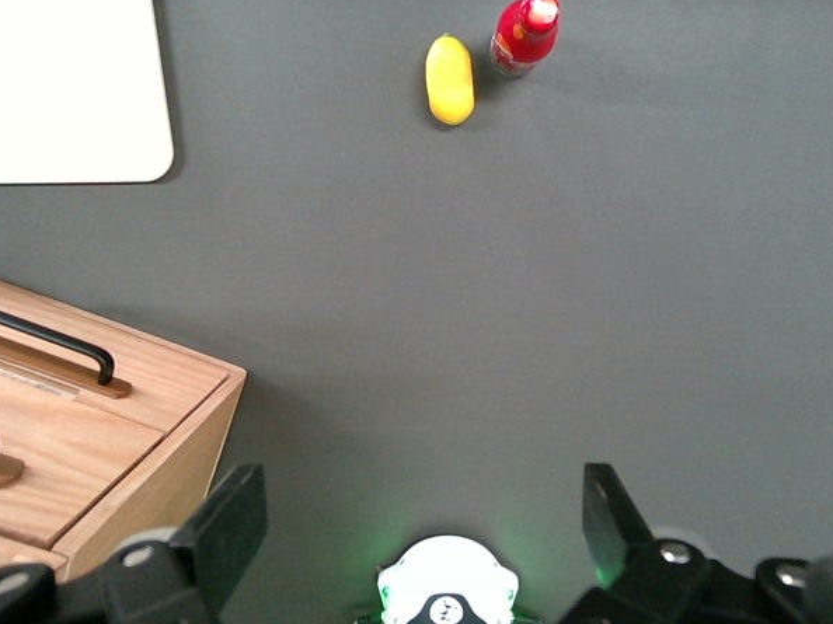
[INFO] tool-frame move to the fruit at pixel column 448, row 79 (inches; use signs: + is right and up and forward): 0, 8, 15
